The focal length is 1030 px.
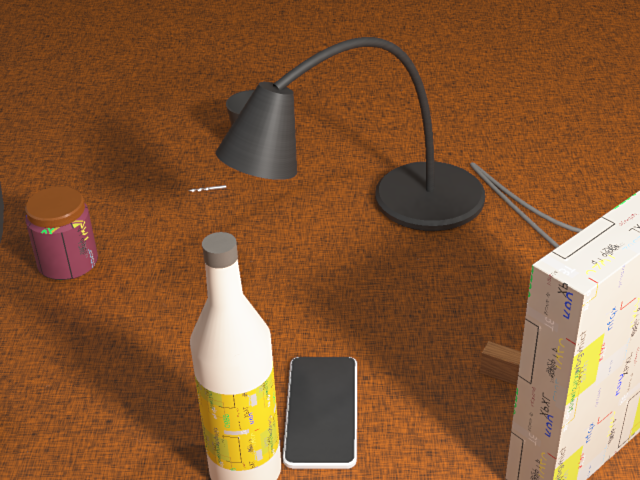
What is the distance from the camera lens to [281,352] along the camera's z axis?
1219mm

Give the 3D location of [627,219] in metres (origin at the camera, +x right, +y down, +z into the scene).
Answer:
(0.276, -0.018, 0.924)

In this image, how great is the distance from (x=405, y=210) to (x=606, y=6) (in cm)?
76.7

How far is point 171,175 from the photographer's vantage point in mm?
1518

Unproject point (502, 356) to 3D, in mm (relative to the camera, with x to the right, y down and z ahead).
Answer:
(205, 131, 1154)

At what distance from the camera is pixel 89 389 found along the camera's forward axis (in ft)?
3.87

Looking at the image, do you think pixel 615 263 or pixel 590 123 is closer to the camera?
pixel 615 263

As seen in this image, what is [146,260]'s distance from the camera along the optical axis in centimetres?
136.3

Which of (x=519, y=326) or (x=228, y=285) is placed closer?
(x=228, y=285)

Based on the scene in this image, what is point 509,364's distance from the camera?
1150 millimetres

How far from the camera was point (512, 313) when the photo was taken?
126.0cm

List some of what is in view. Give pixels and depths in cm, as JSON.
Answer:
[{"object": "block", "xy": [500, 362], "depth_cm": 115.5}, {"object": "bottle", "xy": [234, 373], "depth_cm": 94.6}]

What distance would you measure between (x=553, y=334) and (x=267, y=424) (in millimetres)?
296

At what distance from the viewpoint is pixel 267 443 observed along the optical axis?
3.362 feet

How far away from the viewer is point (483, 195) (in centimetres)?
142.8

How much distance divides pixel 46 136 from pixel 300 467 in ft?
2.57

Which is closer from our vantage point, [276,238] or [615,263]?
[615,263]

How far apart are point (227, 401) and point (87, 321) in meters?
0.37
